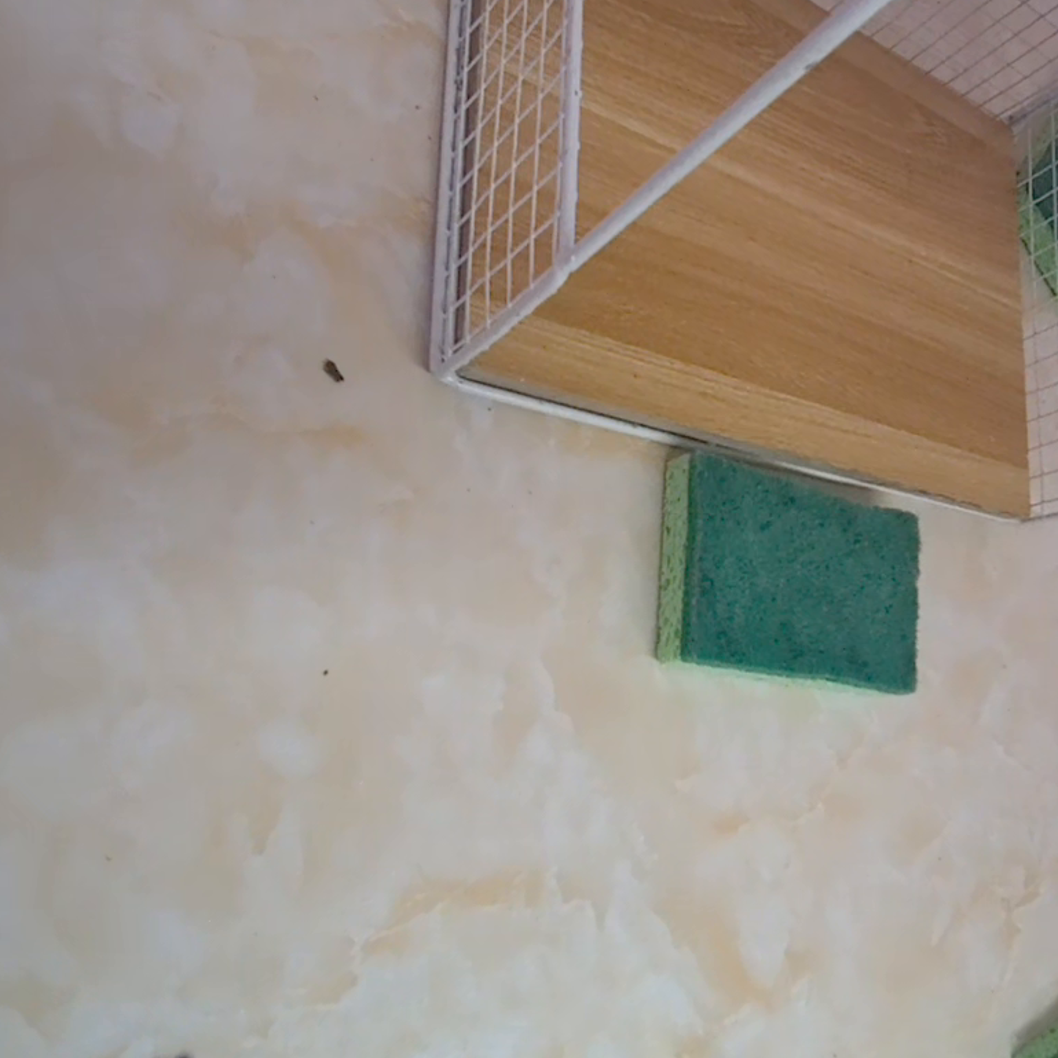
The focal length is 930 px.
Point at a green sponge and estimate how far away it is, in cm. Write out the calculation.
Position in the image: (784, 564)
Edges: (777, 676), (805, 483)
Span in the image = sqrt((805 - 777)^2 + (676 - 483)^2) = 195 px
Real span: about 6.9 cm
Depth = focal length * real span / span in the image = 930 * 6.9 / 195 = 32.9 cm
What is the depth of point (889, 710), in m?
0.39
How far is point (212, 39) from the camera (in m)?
0.26
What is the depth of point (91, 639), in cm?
22.9
